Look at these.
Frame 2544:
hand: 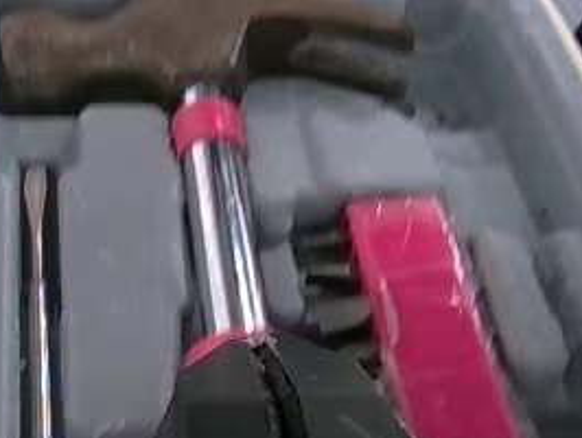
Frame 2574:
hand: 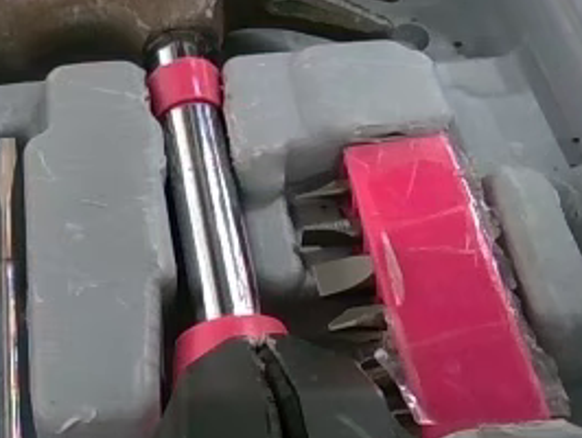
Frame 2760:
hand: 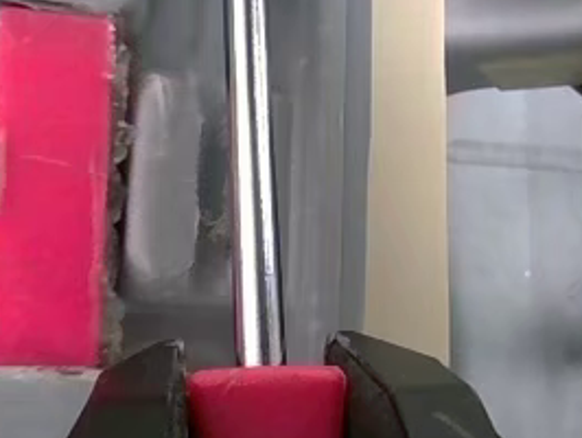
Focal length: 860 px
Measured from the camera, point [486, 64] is 29.1 centimetres away.
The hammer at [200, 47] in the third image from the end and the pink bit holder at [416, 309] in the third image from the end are 6.2 centimetres apart.
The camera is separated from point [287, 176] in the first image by 15.3 centimetres.
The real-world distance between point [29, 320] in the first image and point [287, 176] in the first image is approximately 5.2 centimetres.
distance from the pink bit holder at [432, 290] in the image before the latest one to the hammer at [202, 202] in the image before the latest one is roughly 3.4 centimetres
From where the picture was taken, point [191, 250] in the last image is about 12.3 centimetres away.
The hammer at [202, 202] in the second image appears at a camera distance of 12.4 centimetres.
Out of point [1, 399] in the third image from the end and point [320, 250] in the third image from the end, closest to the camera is point [1, 399] in the third image from the end.
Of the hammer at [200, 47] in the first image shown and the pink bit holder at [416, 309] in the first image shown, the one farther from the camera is the hammer.
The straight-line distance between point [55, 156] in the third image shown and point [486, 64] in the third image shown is 20.5 centimetres.
